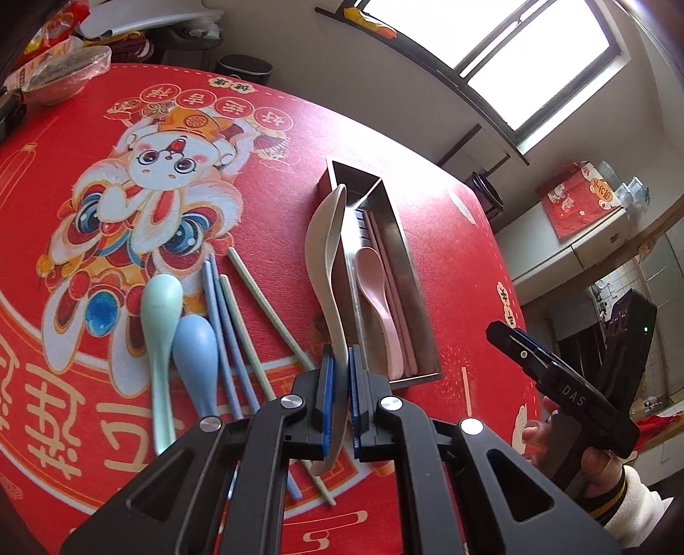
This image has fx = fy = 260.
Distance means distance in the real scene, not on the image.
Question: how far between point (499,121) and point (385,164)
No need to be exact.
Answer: Close to 1.42 metres.

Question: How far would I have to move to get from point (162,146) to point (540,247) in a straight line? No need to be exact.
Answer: Just about 1.96 metres.

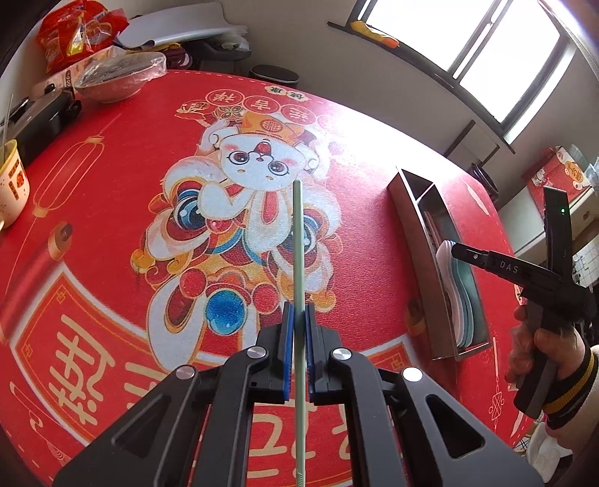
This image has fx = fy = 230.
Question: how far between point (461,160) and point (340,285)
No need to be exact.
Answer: Close to 1.66 metres.

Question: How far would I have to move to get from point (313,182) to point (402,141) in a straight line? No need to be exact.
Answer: Just about 0.36 metres.

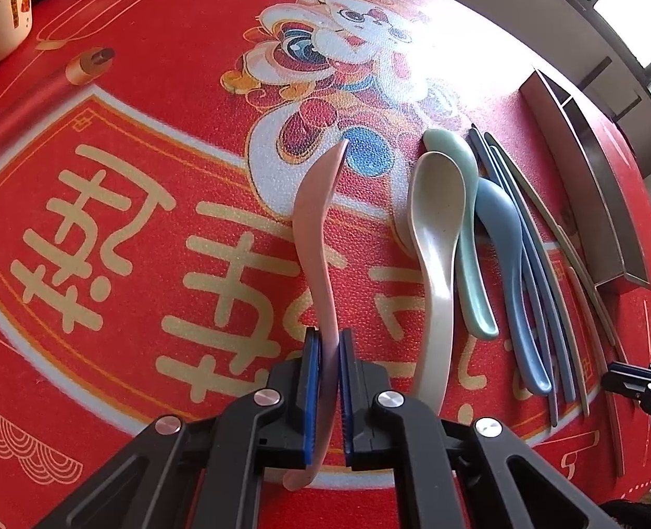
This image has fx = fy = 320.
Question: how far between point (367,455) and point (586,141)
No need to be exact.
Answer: Close to 0.43 metres.

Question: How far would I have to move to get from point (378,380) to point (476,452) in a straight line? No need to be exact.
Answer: Just about 0.04 metres.

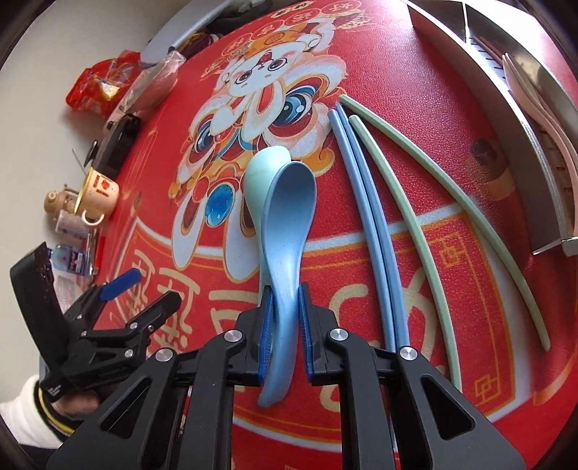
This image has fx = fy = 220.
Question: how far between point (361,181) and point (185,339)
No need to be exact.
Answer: Close to 0.18 metres.

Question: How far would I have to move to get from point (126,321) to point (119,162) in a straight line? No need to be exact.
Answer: Just about 0.40 metres.

